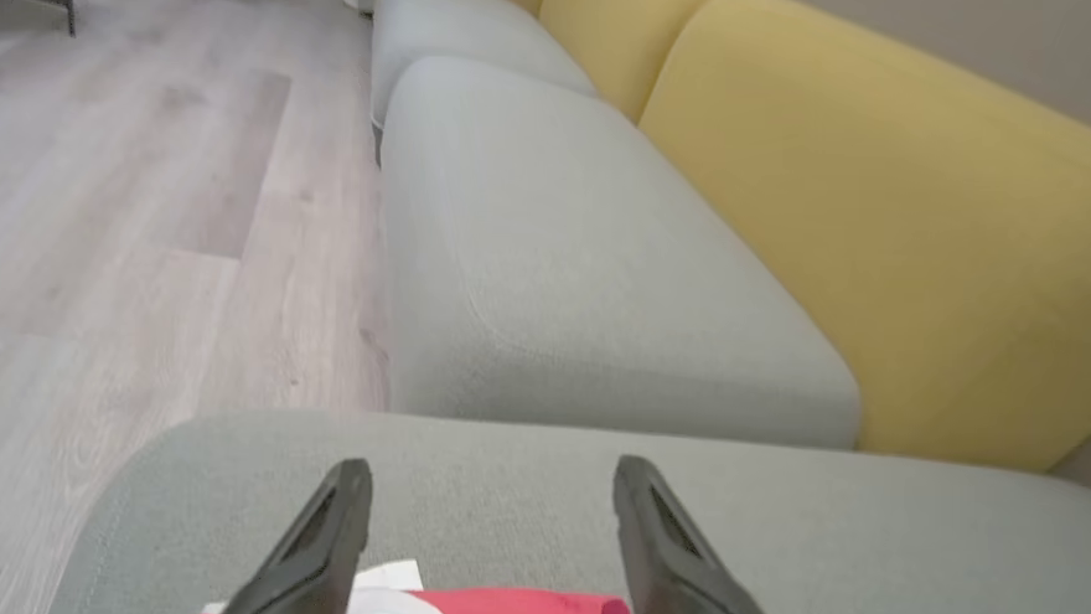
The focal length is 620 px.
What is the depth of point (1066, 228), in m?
0.63
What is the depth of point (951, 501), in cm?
60.7
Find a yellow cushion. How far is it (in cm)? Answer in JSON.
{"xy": [1008, 263], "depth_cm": 66.8}
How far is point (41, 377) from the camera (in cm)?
84.5
